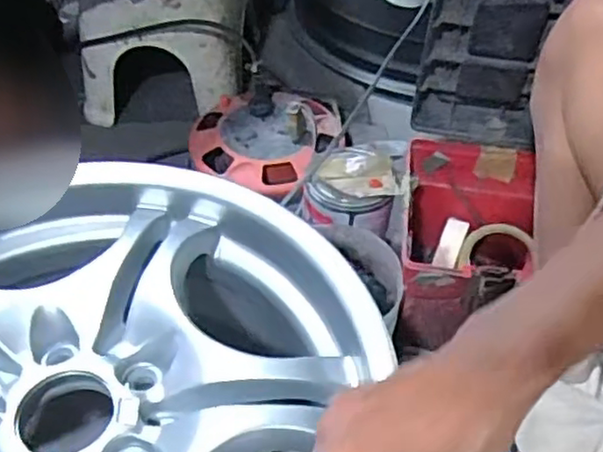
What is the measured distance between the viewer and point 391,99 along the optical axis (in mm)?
1050

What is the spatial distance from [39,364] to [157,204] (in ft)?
0.580

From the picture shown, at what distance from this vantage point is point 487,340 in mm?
342

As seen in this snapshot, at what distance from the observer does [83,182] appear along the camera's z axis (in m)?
0.603

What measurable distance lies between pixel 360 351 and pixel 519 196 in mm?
382

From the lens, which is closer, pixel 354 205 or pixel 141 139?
pixel 354 205

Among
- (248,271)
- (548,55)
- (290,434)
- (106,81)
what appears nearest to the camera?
(290,434)

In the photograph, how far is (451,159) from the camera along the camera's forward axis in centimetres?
77.8

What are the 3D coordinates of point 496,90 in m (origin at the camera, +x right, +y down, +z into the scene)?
(0.208, -0.144, 0.734)

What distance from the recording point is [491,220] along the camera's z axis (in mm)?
825

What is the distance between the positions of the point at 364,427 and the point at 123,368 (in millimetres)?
237

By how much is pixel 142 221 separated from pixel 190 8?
377 mm

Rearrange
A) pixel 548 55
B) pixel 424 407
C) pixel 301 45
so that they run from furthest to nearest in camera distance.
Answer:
pixel 301 45 → pixel 548 55 → pixel 424 407

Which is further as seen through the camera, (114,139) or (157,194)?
(114,139)

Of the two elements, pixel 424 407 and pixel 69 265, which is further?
pixel 69 265

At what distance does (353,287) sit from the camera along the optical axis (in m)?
0.523

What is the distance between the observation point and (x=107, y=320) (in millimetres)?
546

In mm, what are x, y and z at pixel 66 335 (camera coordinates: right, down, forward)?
(-186, 87, 535)

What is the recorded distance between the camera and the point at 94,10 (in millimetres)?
891

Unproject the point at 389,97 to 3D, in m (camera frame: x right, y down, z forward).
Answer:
(0.134, -0.197, 1.051)

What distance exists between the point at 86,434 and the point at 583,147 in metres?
0.524

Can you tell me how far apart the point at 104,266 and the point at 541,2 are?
47.1cm

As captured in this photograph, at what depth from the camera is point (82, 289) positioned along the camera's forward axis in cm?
53.8
